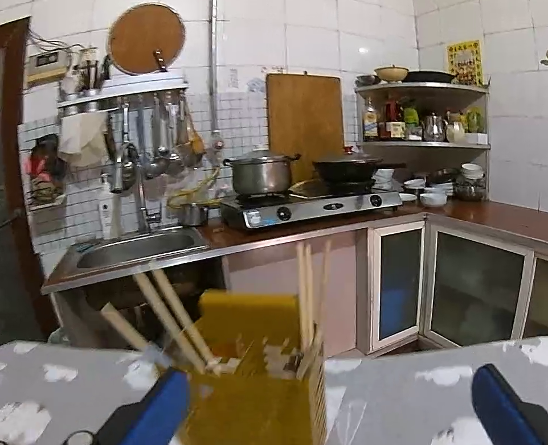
distance from the gas stove at (316, 205) to the sink at (139, 245) is roughly 0.70 metres
The direct distance between the surface at (341, 180) and the surface at (438, 158) works out to 0.85 metres.
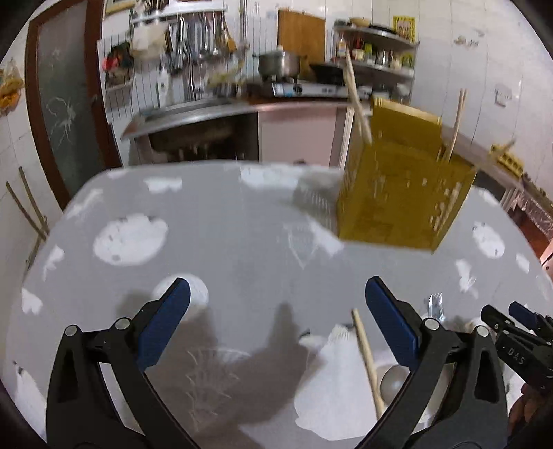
distance from the yellow perforated utensil holder at (401, 186) to the sink counter at (194, 110) is roughly 0.94 metres
The direct distance between the metal fork at (434, 305) and the wooden-handled spoon at (368, 359) works out to 0.11 metres.
